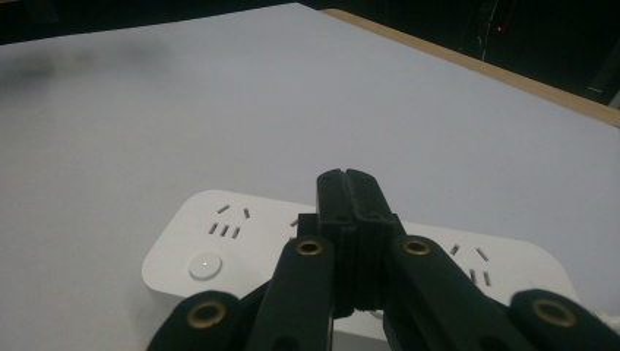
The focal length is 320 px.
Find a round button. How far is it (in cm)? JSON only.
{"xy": [203, 263], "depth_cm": 15.2}
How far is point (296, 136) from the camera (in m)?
0.29
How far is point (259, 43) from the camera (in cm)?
46.8
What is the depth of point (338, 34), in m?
0.51
